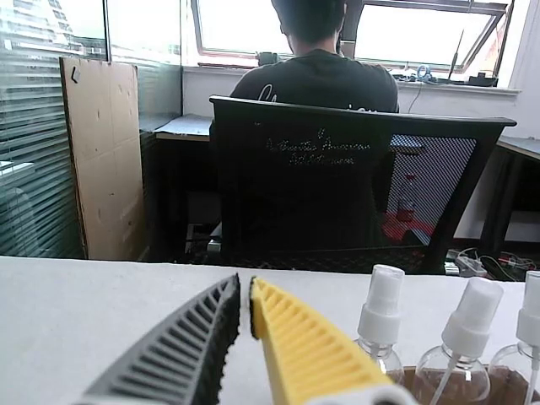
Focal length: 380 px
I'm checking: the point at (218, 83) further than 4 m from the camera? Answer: no
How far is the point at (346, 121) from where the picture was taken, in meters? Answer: 0.61 m
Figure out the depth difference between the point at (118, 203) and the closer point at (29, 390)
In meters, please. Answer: 0.93 m
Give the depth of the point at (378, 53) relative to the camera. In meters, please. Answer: 2.24 m
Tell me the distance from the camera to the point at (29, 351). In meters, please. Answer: 0.35 m
